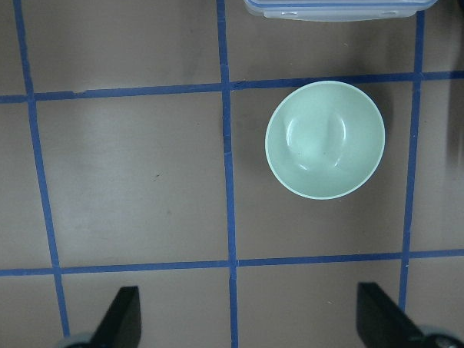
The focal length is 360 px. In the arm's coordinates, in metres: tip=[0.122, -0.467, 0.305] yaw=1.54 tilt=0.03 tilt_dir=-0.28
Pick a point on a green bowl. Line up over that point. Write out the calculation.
Green bowl: at (324, 144)
Going straight down, the gripper lands at: (231, 173)
Offset right in the picture ≈ 0.118 m
Offset up in the picture ≈ 0.038 m
Picture right, in the arm's axes = (cos(yaw), sin(yaw)) = (cos(1.54), sin(1.54)) = (0.031, 1.000)
Picture up, in the arm's axes = (-sin(yaw), cos(yaw)) = (-1.000, 0.031)
Move = offset right × picture right + offset up × picture up = 0.118 × (0.031, 1.000) + 0.038 × (-1.000, 0.031) = (-0.034, 0.119) m
Target = tip + move = (0.122, -0.467) + (-0.034, 0.119) = (0.088, -0.348) m
Distance to move = √((-0.034)² + 0.119²) = 0.124 m
Lined up already (within 0.02 m)? 0.124 ≥ 0.02, so no
